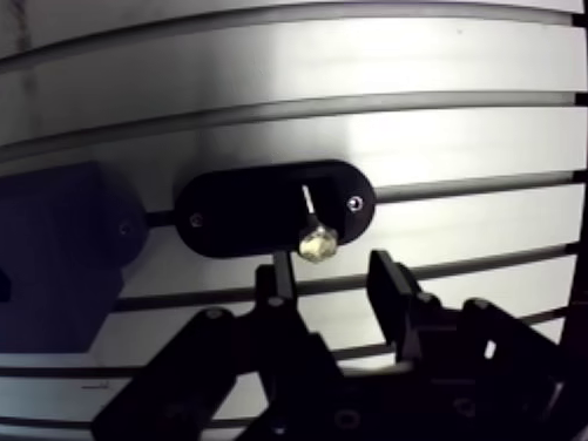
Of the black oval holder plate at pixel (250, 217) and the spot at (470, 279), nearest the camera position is the black oval holder plate at pixel (250, 217).
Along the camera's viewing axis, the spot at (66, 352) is 7.0 in out.
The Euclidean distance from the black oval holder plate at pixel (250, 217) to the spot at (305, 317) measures 2.9 in.
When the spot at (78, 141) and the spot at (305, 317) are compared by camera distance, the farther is the spot at (305, 317).
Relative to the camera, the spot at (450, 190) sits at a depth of 9.8 in.
